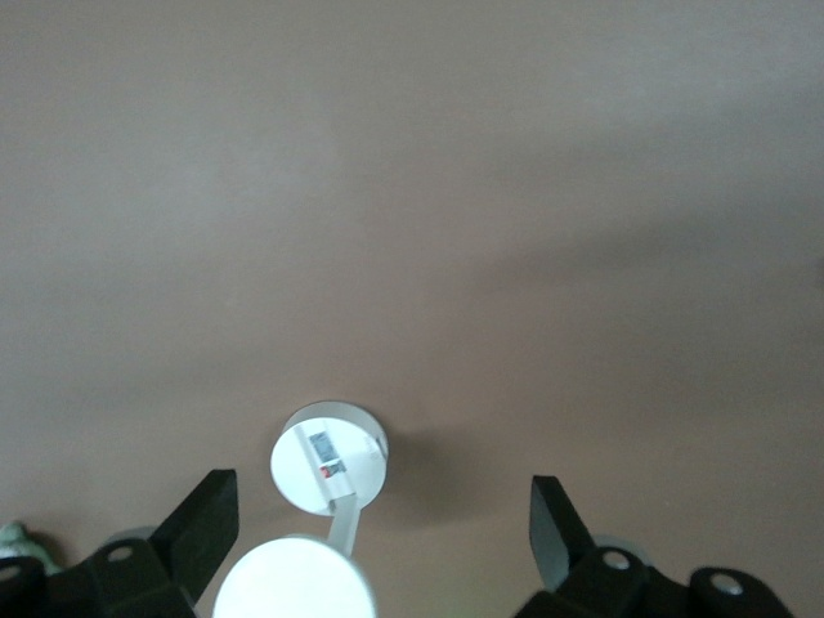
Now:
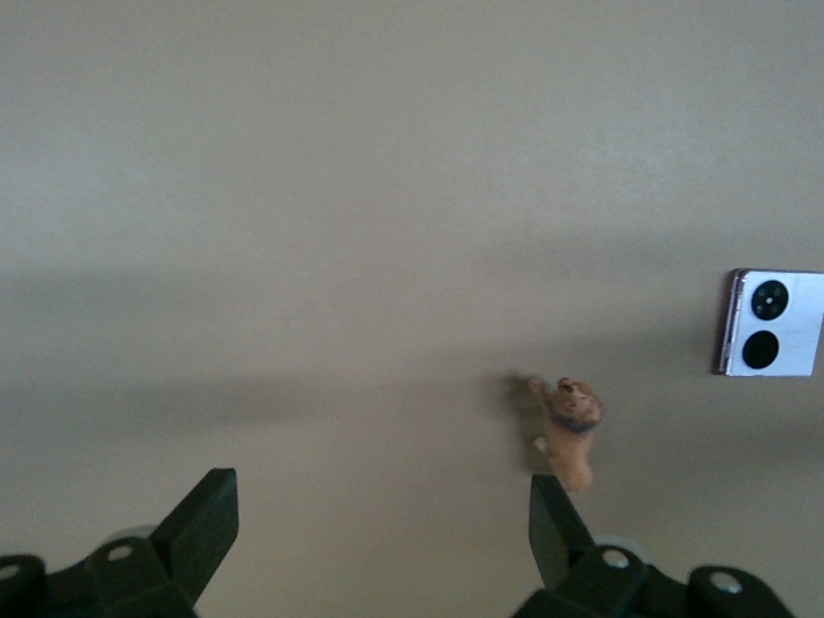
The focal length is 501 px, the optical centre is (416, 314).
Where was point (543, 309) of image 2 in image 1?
out of view
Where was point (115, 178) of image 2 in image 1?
[538, 142]
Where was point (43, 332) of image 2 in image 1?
[486, 267]
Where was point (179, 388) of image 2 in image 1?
[583, 296]
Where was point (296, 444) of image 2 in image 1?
[669, 329]
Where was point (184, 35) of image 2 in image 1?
[589, 20]
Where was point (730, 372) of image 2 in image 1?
out of view
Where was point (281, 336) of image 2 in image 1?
[660, 246]
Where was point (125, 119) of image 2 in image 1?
[545, 95]
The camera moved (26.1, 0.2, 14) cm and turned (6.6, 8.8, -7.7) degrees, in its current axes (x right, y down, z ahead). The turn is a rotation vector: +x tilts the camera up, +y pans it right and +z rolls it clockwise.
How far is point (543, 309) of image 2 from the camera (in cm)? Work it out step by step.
Same point in image 1: out of view, so can't triangulate
Depth by eye ≈ 38.5 cm
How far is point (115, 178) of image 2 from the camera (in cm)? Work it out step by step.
Same point in image 1: (538, 142)
Lens distortion: small
With the camera's turn undone = (538, 142) rotated by (-6.6, -8.8, 7.7) degrees = (473, 220)
Parallax in x = 473 - 115 = 358 px
Pixels from centre = 473 - 416 = 57 px
Depth = (focal length × move right - pixels from centre × move ahead) / parallax = (501 × 26.1 - 57 × 14) / 358 = (13076.1 - 798) / 358 = 12278.1 / 358 = 34.3 cm
